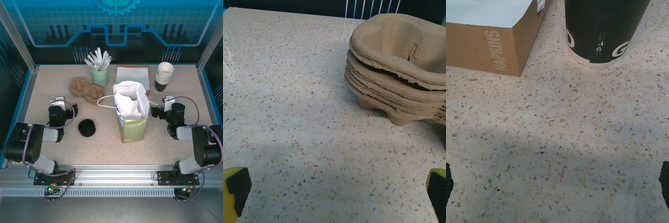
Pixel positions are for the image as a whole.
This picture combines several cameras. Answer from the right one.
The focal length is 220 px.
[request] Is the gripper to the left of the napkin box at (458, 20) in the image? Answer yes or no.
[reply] No
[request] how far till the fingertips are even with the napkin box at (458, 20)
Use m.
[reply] ~0.136 m
